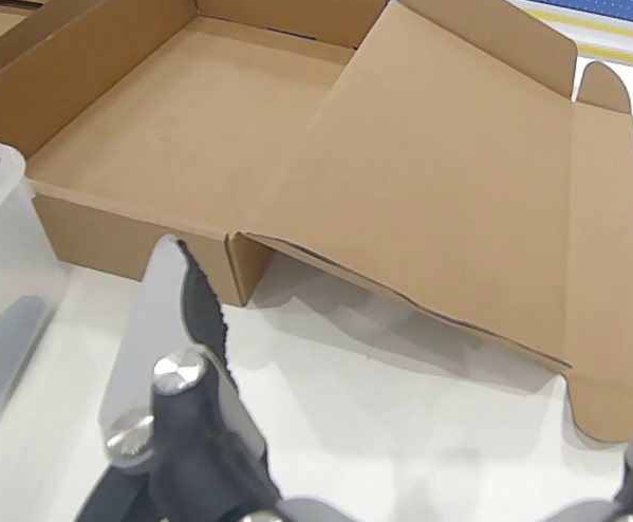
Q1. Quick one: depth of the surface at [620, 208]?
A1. Roughly 365 mm.

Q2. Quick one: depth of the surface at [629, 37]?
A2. Roughly 2058 mm.

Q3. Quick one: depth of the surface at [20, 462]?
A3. Roughly 291 mm.

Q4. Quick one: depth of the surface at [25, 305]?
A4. Roughly 310 mm.

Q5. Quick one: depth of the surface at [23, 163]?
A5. Roughly 282 mm.

